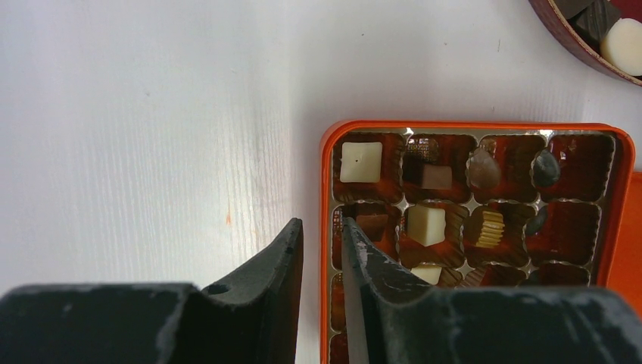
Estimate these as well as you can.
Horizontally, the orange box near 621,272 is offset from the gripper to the right.
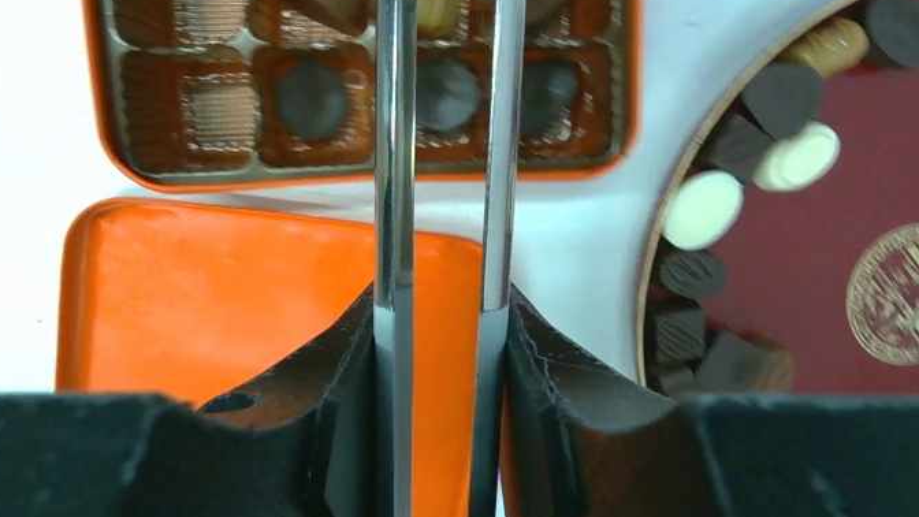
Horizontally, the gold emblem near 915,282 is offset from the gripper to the right.
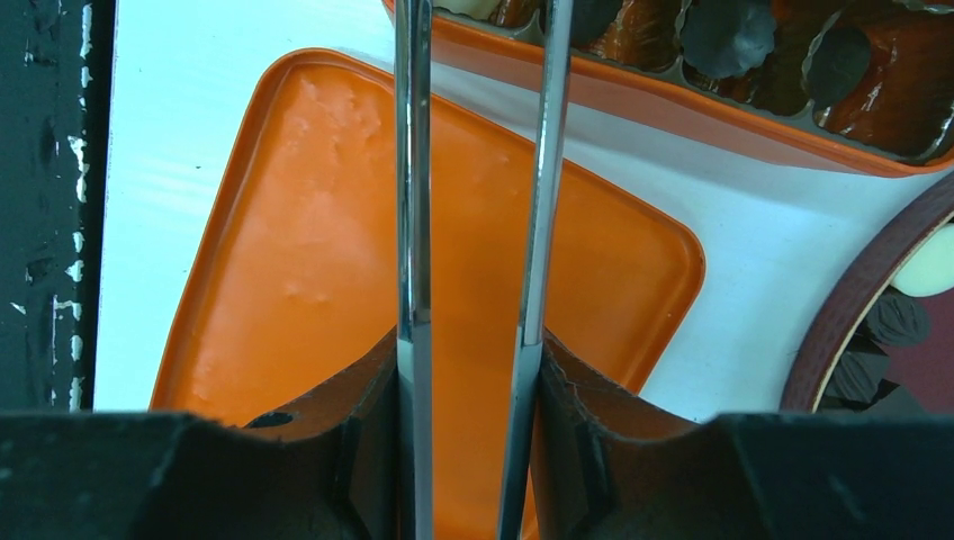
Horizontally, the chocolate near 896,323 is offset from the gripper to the right.
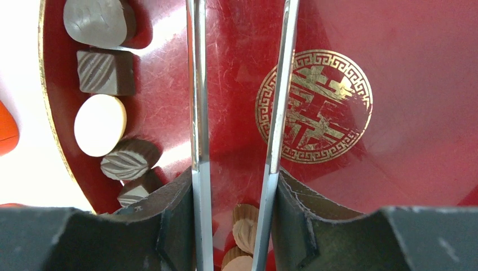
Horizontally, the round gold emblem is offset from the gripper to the right.
